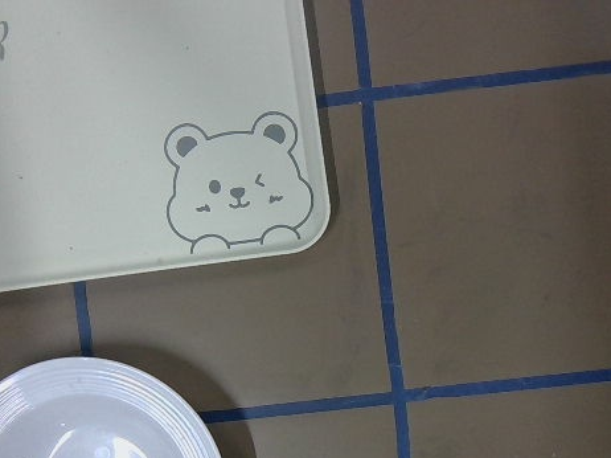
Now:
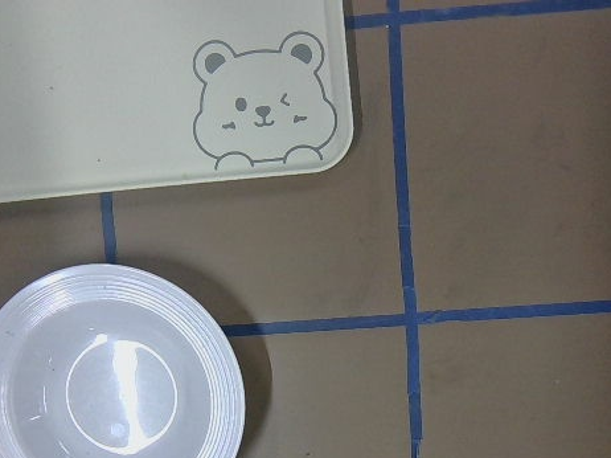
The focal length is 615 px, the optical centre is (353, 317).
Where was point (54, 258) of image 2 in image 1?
[28, 352]
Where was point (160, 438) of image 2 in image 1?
out of view
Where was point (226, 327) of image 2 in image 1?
[206, 414]
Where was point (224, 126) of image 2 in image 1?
[198, 209]
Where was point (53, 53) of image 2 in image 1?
[21, 142]
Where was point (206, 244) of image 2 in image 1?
[184, 329]
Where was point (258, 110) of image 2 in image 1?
[232, 192]
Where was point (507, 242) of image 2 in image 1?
[493, 315]
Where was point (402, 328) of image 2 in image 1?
[390, 407]
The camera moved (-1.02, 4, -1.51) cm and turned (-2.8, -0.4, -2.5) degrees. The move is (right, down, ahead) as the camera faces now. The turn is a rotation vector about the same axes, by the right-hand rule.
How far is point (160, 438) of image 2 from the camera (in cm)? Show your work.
Match in image 1: out of view, so can't triangulate
Depth ≈ 52.1 cm
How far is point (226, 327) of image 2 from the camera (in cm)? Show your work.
Match in image 1: (206, 414)
Lens distortion: small
Without the rotation = (206, 414) rotated by (2.8, 0.4, 2.5) degrees = (208, 377)
Parallax in y = 377 − 327 = 50 px
Pixels from centre = 377 − 317 = 60 px
Depth = (focal length × move down − pixels from centre × move ahead) ÷ parallax = (615 × 4 − 60 × (-1.51)) ÷ 50 = (2460 − (-90.6)) ÷ 50 = 2550.6 ÷ 50 = 51.0 cm
